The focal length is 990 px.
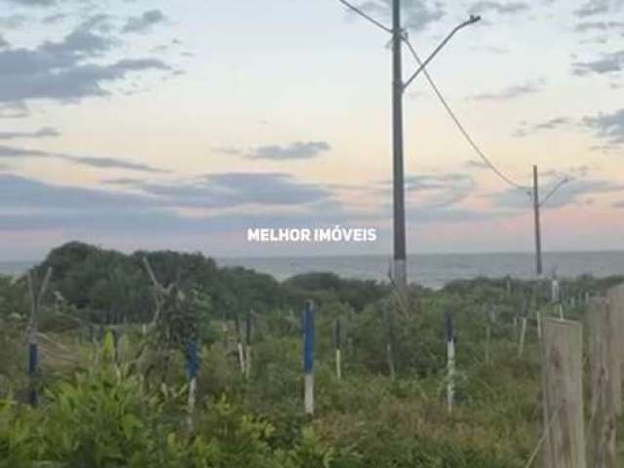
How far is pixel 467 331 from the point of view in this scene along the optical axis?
16.7 m

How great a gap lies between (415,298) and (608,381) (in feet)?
36.1

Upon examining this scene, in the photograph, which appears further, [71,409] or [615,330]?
[615,330]

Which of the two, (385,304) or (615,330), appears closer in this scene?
(615,330)

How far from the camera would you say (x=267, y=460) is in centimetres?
523

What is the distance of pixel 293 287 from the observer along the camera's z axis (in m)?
35.4

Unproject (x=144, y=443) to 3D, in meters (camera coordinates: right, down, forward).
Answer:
(-0.68, 0.85, 4.01)

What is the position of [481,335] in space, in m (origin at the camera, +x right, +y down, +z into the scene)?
(2.89, 1.74, 16.86)

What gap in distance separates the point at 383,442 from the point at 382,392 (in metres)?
3.67

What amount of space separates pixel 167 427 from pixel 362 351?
9551 mm

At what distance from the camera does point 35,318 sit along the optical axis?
6.77 m

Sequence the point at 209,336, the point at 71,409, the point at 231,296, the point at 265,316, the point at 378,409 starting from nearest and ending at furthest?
the point at 71,409 → the point at 378,409 → the point at 209,336 → the point at 265,316 → the point at 231,296

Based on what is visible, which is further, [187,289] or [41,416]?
[187,289]

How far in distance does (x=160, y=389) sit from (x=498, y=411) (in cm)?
622

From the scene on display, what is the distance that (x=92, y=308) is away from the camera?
76.6 feet

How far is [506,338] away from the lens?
17344mm

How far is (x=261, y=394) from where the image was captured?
34.2ft

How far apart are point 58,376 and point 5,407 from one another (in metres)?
2.95

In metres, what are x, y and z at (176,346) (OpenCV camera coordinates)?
(-0.80, 0.66, 5.82)

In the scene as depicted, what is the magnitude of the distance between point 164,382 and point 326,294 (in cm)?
2817

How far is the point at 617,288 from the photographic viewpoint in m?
7.51

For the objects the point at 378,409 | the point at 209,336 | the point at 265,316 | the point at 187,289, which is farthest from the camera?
the point at 265,316

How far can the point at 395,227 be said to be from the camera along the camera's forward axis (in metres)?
16.1
